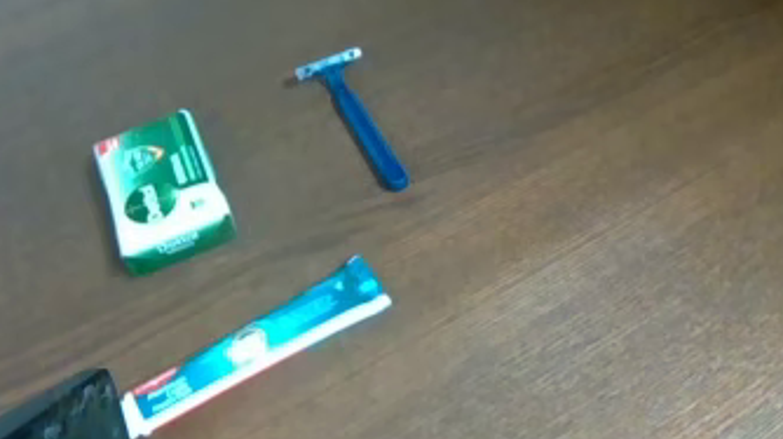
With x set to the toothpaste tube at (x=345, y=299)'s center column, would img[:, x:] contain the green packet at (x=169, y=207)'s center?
No
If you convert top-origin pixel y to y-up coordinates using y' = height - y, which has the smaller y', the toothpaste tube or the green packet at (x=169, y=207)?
The toothpaste tube
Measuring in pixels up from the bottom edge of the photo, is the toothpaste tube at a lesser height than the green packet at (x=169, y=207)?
Yes
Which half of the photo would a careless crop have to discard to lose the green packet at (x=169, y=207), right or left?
Left
